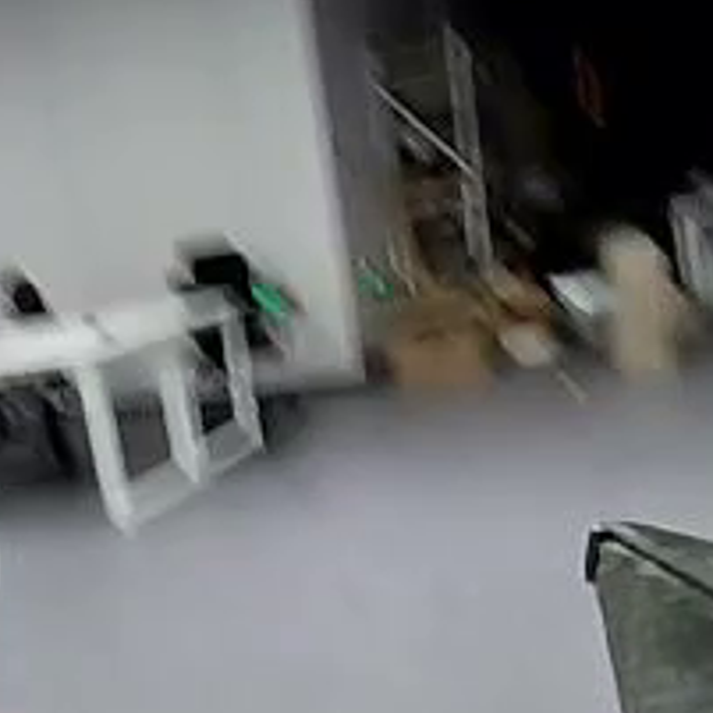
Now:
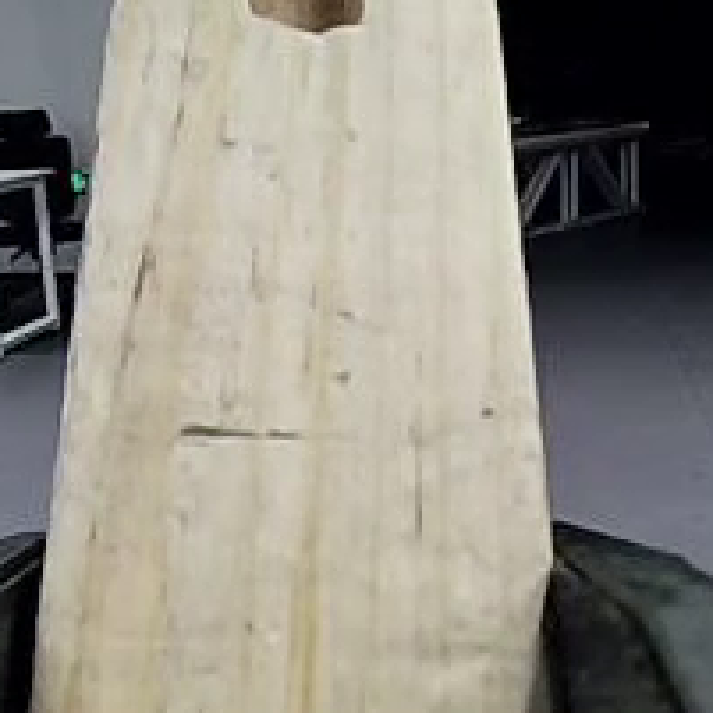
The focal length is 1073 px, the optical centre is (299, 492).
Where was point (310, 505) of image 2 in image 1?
out of view
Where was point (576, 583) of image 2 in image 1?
on the gripper
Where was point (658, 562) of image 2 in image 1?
on the gripper
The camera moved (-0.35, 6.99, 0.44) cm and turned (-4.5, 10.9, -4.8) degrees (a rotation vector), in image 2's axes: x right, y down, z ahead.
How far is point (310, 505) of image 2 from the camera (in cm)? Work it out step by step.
In image 1: out of view, so can't triangulate
Estimated depth ≈ 8.2 cm
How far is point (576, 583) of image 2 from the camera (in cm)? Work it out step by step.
In image 1: it moves with the camera, so can't triangulate
Estimated depth ≈ 7.8 cm
